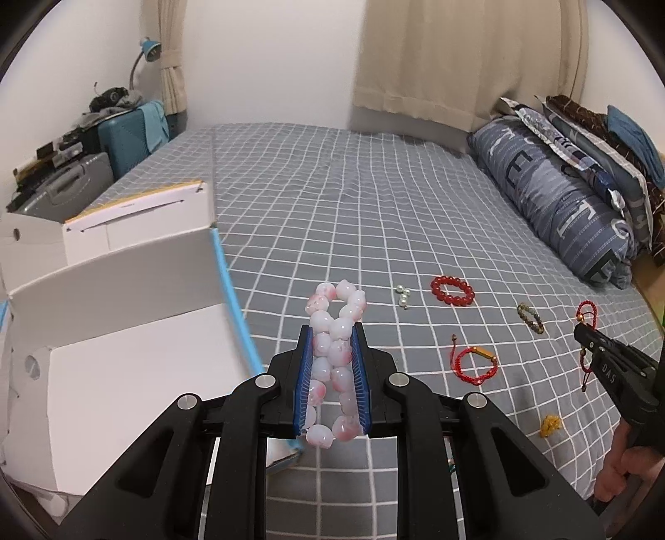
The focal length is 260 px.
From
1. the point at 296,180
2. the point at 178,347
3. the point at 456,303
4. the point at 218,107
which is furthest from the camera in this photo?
the point at 218,107

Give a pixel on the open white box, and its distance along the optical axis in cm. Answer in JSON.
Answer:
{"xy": [125, 357], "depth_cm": 22.7}

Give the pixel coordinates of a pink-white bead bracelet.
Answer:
[336, 357]

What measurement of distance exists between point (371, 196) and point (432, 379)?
0.507 meters

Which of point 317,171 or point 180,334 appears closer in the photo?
point 180,334

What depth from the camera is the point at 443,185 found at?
0.798 m

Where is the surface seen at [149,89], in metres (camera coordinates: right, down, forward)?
(-0.906, -0.914, 0.769)

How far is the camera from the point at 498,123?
80.8 cm

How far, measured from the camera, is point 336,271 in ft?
1.308

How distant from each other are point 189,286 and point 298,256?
191mm

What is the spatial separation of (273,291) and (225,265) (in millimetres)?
143

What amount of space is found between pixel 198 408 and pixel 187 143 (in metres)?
1.143

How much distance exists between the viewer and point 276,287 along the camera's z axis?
356mm

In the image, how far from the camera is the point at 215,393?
228 mm

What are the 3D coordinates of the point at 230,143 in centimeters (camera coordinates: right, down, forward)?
(-40.0, -51.3, 86.7)

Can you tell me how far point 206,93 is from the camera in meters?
0.902

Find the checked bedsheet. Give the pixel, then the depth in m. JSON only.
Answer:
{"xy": [333, 200], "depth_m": 0.609}

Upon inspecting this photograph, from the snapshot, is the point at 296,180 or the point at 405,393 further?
the point at 296,180

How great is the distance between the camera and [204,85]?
86.9 centimetres

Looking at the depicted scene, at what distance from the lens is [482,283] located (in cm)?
41.2
